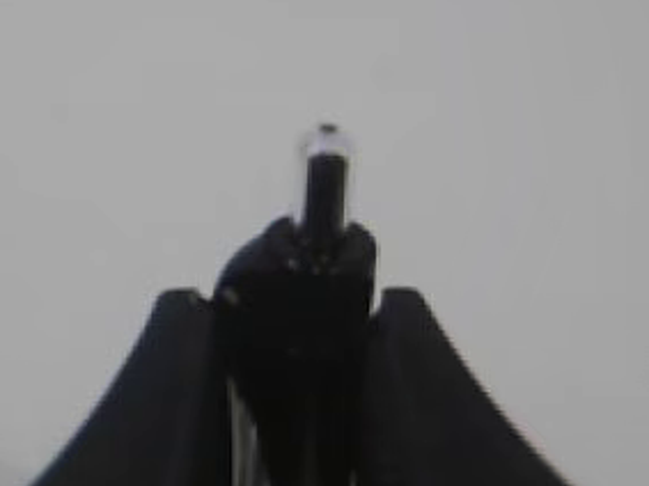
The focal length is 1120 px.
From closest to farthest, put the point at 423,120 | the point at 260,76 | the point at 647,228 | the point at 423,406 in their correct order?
the point at 423,406, the point at 647,228, the point at 423,120, the point at 260,76

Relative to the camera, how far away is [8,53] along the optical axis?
0.695 metres

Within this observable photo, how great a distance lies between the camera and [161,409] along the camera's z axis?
9.3cm

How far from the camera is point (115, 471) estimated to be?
3.32 inches

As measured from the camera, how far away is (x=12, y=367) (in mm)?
502

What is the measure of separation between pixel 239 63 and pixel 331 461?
55.7 cm

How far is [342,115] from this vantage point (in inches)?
23.90

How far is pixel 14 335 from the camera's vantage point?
0.515 meters

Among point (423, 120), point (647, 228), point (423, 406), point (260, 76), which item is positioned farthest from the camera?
point (260, 76)

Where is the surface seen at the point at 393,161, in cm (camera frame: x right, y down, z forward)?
(3.5, -4.1, 57.4)

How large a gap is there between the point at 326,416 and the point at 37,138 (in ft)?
1.769

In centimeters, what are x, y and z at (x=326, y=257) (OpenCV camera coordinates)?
(0.0, 0.1, 11.0)

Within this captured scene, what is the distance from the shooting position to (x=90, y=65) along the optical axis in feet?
2.206

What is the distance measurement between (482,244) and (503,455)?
1.447 ft

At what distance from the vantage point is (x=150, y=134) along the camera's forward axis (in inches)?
24.20

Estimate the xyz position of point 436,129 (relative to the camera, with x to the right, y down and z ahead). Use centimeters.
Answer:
(5.9, -5.9, 59.0)

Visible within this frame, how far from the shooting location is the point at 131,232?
556 millimetres

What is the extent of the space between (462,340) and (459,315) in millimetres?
14

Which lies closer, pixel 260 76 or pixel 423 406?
pixel 423 406

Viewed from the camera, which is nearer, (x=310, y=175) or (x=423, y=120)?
(x=310, y=175)

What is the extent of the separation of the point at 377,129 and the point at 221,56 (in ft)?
0.408

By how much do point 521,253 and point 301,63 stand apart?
0.199m
